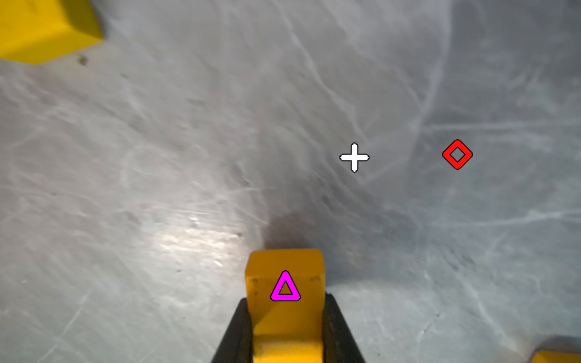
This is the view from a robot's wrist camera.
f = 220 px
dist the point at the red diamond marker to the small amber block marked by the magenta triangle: 0.08 metres.
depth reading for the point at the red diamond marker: 0.09 metres.
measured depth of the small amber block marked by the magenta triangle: 0.08 metres.
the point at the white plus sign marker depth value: 0.09 metres.
